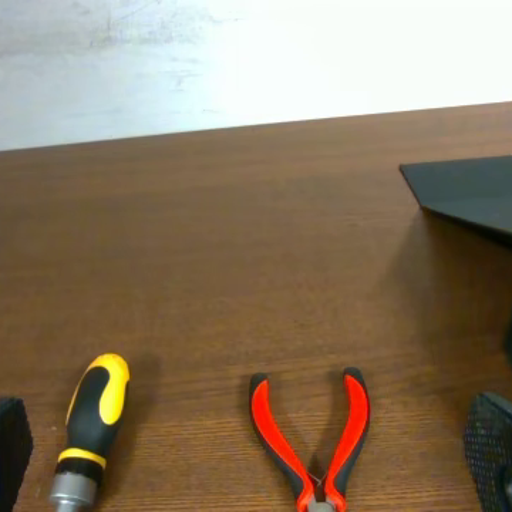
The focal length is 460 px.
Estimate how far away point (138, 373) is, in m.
0.302
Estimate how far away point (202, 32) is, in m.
0.535
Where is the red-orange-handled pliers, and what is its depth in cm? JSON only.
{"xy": [279, 448], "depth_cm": 24.0}
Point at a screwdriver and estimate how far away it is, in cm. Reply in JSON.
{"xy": [98, 398], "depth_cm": 25.3}
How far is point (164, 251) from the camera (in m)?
0.405
